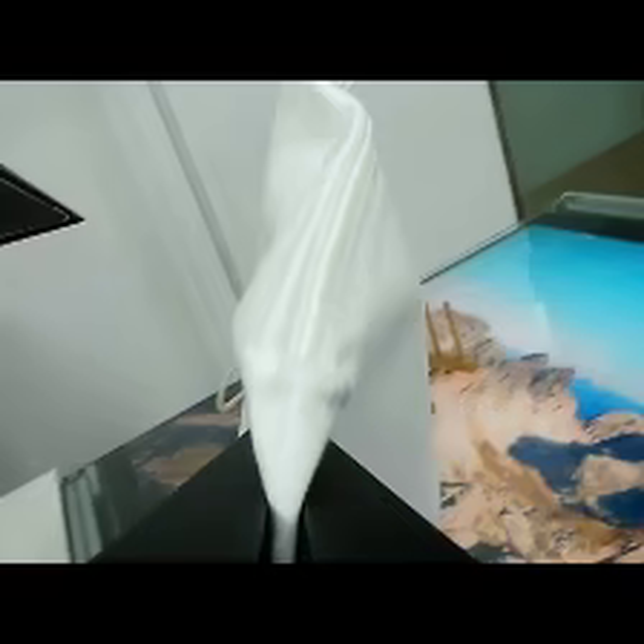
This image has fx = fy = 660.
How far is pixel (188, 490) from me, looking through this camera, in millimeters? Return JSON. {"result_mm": 161}
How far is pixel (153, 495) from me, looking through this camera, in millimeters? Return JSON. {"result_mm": 980}
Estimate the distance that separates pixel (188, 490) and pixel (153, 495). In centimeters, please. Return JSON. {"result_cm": 85.4}
